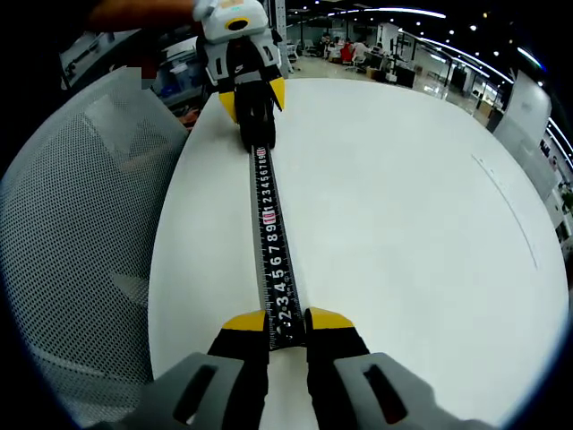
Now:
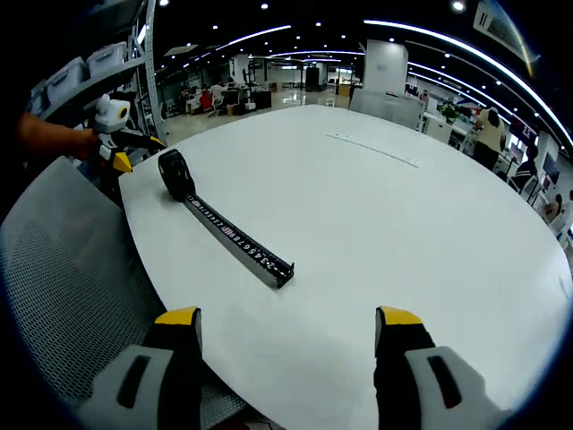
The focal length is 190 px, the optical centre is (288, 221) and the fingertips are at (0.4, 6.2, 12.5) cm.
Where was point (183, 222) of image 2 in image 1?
[238, 178]
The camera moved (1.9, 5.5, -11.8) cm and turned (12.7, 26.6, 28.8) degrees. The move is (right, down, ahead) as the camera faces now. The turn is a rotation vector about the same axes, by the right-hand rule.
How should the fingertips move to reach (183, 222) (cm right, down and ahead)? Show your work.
In image 1: (238, 178)
Lens distortion: too large to triangulate
Depth by eye ≈ 26.4 cm
Right of the camera ≈ -16.3 cm
Down from the camera ≈ 0.1 cm
From the fingertips = (right, down, depth) − fingertips = (-16.3, 0.1, 26.4) − (0.4, 6.2, 12.5) = (-16.7, -6.1, 13.9) cm
Between the fingers? no
